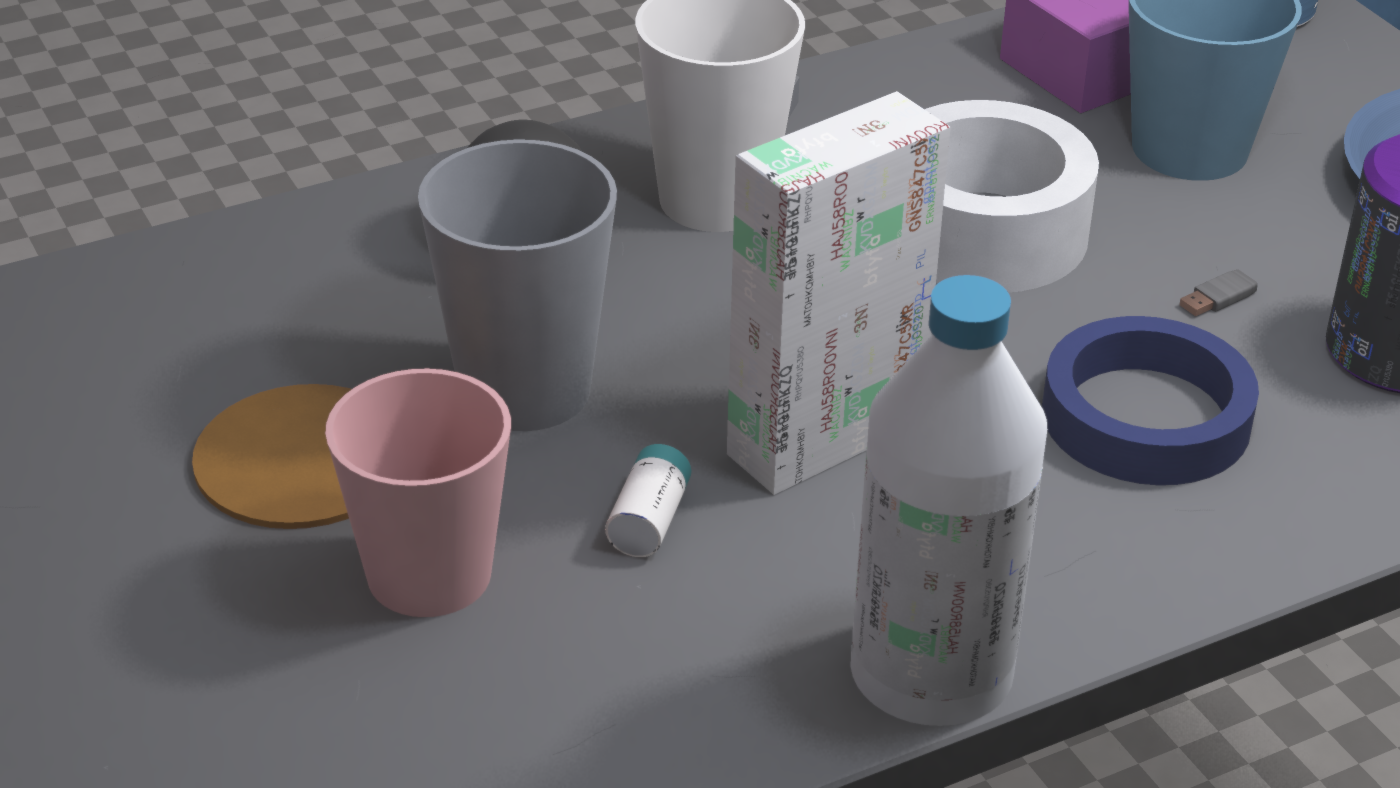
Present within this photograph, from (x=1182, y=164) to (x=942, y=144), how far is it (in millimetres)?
308

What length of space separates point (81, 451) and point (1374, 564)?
596 millimetres

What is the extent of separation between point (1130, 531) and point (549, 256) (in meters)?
0.292

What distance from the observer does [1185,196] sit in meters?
1.321

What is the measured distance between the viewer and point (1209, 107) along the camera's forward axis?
4.251 ft

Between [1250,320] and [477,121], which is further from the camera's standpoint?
[477,121]

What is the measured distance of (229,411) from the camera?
3.795 ft

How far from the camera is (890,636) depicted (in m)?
0.988

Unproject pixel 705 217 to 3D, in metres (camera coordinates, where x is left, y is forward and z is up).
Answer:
(-0.003, 1.281, 0.093)

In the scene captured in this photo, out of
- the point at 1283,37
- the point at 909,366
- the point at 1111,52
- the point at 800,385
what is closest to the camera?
the point at 909,366

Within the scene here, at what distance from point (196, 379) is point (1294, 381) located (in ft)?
1.762

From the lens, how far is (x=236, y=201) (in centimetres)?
260.3

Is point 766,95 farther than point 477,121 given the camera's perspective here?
No

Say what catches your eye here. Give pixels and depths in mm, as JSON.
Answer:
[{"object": "cup", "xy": [714, 95], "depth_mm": 1223}]

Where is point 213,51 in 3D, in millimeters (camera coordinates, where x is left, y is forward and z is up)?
(570, 2846, 401)

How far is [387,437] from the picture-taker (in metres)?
1.061

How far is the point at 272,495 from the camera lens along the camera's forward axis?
111.0cm

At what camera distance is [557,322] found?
111.1cm
